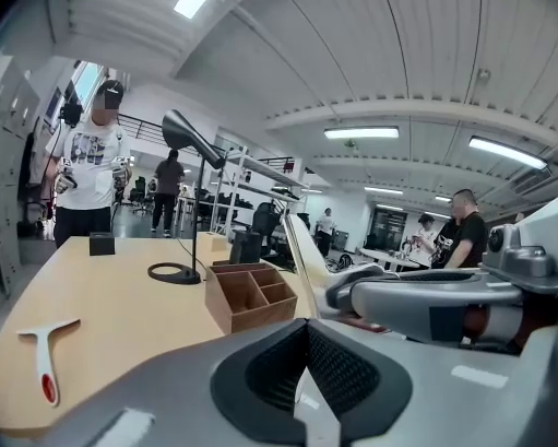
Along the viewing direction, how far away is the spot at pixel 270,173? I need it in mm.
8384 millimeters
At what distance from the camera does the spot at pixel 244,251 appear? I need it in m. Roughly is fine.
1.69 meters
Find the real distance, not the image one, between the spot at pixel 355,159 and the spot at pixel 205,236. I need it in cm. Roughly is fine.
999 centimeters
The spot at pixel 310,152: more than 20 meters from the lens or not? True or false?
False
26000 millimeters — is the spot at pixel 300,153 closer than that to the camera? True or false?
True
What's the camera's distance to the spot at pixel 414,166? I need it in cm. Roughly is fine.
728 centimeters
